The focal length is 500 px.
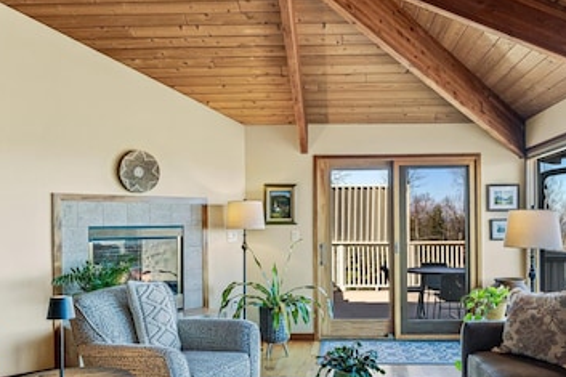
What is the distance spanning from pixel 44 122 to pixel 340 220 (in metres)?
3.23

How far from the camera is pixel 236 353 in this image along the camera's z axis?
3.12 metres

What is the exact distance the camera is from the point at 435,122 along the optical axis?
5.48 metres

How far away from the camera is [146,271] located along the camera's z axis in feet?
16.3

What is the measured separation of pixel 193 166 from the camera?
5339 mm

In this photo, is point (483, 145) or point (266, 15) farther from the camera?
point (483, 145)

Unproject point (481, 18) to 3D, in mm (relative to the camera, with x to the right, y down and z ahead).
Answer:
(1228, -1038, 3111)

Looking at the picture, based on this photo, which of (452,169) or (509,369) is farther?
(452,169)

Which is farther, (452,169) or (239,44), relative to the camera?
(452,169)

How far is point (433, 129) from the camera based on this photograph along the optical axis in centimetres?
550

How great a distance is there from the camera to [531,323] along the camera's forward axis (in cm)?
286

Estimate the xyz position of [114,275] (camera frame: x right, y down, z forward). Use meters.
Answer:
(-1.45, 0.76, 4.43)

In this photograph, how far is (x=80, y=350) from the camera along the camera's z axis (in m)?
2.73

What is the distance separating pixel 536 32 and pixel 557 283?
8.55ft

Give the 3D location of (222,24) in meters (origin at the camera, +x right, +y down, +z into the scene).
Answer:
(-0.49, -1.33, 4.31)

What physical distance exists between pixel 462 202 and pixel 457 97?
1472mm

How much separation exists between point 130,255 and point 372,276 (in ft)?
9.27

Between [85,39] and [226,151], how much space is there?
171 cm

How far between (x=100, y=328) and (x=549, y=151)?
167 inches

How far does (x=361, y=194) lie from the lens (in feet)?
19.4

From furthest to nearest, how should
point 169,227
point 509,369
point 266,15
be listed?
point 169,227
point 266,15
point 509,369

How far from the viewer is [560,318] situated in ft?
9.20

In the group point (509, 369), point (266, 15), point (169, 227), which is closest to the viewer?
point (509, 369)
